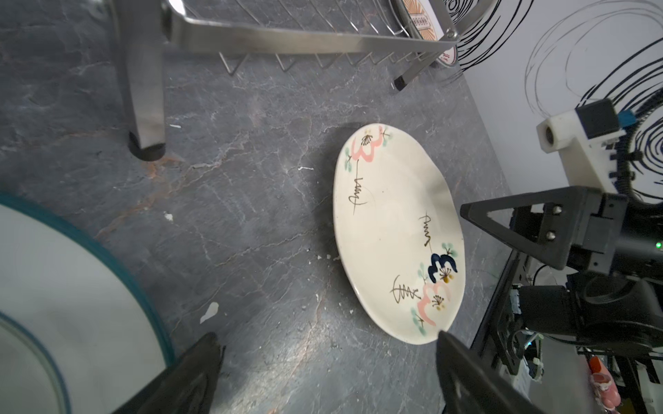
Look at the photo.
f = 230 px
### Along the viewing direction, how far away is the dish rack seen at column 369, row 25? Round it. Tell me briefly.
It's about 32cm away.

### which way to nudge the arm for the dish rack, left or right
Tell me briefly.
I'd say right.

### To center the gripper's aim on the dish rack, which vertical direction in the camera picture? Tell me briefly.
In the picture, up.

